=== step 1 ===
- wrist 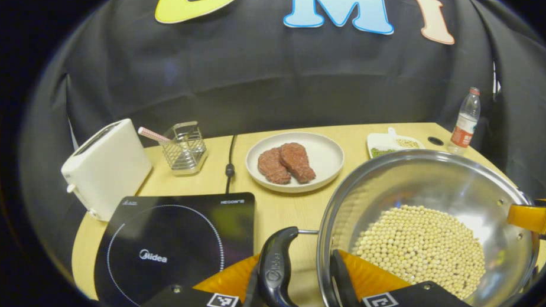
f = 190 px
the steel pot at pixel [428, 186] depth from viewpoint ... 18.9 cm
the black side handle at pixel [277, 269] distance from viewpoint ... 9.3 cm
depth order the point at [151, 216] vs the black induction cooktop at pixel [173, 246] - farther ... the point at [151, 216]
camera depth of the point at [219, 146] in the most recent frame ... 55.6 cm
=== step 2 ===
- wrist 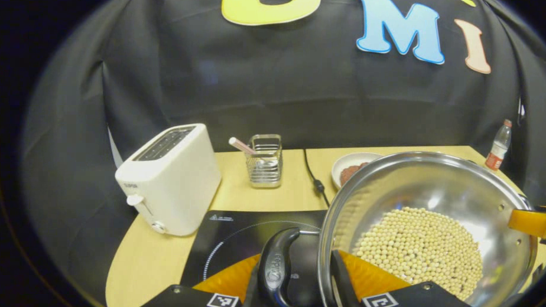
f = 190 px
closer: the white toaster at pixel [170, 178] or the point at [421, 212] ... the point at [421, 212]
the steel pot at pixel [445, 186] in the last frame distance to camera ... 17.7 cm
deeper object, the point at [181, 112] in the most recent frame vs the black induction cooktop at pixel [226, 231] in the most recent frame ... the point at [181, 112] in the most recent frame
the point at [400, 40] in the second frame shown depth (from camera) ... 41.0 cm
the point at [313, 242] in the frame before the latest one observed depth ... 24.5 cm
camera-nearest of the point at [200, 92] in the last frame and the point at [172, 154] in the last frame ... the point at [172, 154] in the last frame
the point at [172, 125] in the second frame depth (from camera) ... 61.0 cm
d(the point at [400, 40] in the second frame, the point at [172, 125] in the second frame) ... 85.4 cm
